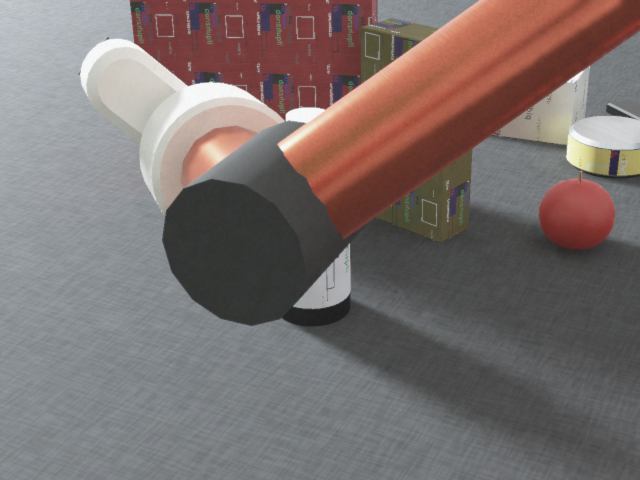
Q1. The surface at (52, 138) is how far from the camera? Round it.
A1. About 109 centimeters.

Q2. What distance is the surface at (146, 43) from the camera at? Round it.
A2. The camera is 89 centimeters from the surface at (146, 43).

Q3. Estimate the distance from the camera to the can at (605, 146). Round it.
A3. About 95 centimeters.

